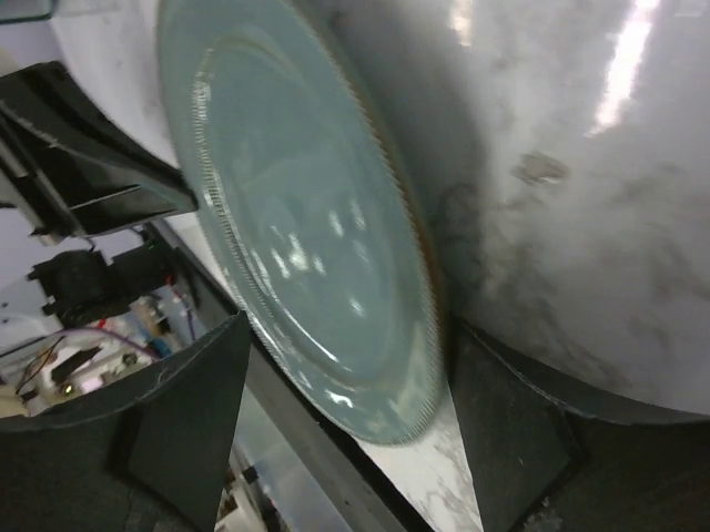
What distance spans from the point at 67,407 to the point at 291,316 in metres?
0.178

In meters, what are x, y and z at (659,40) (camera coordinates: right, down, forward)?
(0.051, -0.038, 0.072)

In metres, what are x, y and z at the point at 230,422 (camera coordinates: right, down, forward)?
(-0.036, 0.046, 0.126)

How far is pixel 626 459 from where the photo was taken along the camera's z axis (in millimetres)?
53

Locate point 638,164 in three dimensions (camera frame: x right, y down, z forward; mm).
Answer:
(55, -20, 82)

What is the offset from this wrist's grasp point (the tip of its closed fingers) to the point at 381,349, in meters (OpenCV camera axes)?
(0.014, 0.015, 0.036)

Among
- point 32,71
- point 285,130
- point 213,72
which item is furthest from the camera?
point 32,71

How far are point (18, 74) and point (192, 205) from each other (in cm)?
11.8

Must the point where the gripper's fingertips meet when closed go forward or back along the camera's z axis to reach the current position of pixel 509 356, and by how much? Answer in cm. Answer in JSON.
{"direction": "back", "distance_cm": 4.5}

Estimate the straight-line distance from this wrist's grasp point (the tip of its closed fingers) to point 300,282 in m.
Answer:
0.080

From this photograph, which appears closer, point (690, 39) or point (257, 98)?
point (690, 39)

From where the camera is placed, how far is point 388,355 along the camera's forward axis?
0.591ft

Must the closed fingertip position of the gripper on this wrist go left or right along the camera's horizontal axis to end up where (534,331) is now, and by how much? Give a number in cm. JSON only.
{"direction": "right", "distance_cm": 5.3}

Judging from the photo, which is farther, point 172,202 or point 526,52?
point 172,202

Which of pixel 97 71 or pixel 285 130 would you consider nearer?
pixel 285 130

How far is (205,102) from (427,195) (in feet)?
0.466

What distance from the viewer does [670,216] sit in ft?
0.267

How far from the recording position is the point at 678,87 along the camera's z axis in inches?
2.85

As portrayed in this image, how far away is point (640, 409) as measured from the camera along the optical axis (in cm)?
7.0

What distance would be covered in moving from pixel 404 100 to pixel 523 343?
0.257ft

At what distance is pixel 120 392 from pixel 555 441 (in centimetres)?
8.0

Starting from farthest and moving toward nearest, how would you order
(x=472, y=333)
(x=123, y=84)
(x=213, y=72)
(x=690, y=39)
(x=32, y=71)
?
1. (x=123, y=84)
2. (x=32, y=71)
3. (x=213, y=72)
4. (x=472, y=333)
5. (x=690, y=39)

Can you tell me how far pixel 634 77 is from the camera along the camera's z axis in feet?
0.252

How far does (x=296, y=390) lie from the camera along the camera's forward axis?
36.1 cm

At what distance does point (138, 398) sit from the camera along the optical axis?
0.080 m

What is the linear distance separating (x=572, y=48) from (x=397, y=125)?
0.056 m

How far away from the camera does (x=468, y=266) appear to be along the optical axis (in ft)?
0.432
